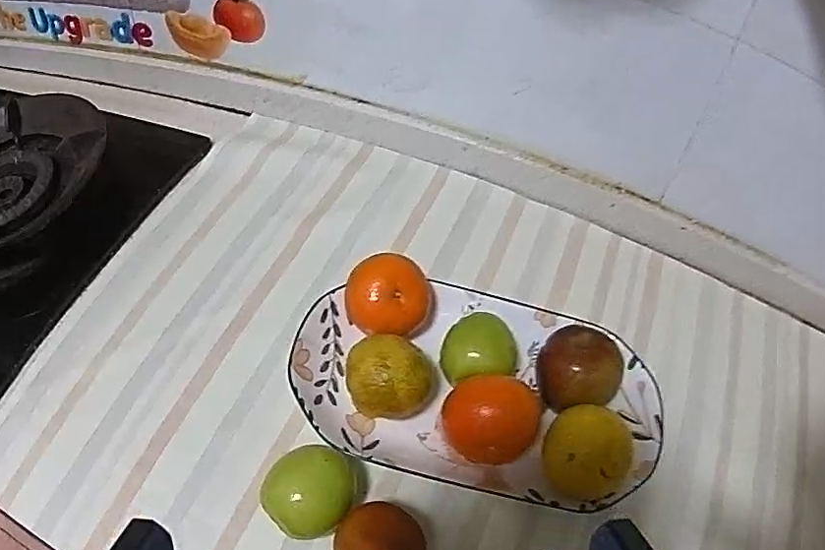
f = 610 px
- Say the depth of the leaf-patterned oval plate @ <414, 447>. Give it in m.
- ~0.410 m
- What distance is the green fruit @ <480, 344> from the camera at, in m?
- ~0.404 m
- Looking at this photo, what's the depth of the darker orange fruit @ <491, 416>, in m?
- ~0.368 m
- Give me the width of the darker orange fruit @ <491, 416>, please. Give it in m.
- ~0.062 m
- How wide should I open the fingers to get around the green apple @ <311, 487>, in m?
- ~0.059 m
